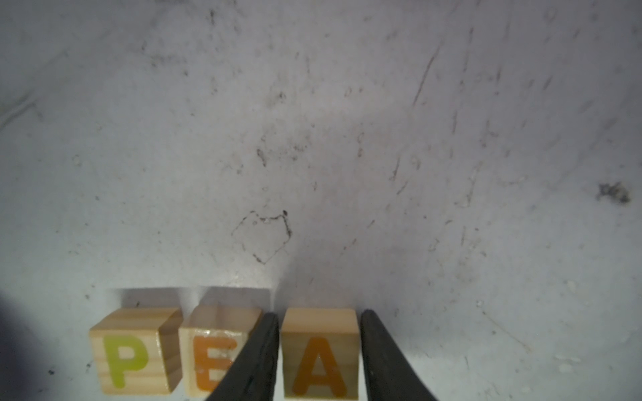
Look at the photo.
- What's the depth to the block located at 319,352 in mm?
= 85
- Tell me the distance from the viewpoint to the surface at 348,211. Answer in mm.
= 92
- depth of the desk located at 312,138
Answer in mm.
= 89
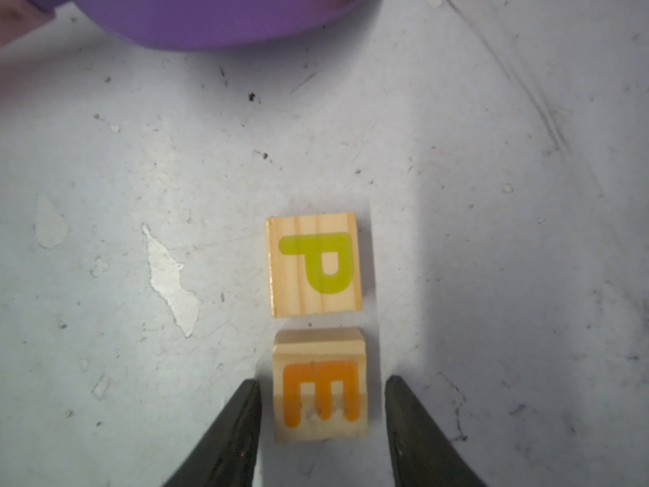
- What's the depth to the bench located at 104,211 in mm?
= 95
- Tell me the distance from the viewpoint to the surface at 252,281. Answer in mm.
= 99
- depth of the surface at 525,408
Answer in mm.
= 106
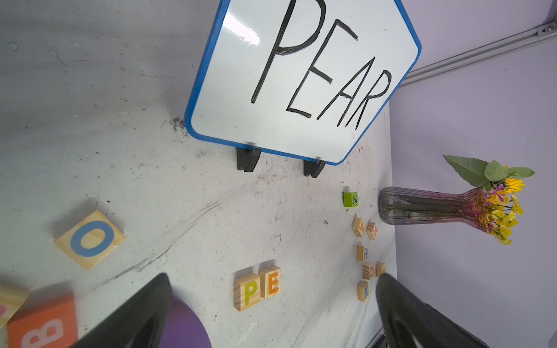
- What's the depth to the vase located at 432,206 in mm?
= 519
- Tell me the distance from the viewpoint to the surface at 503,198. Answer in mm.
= 433
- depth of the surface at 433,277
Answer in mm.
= 669
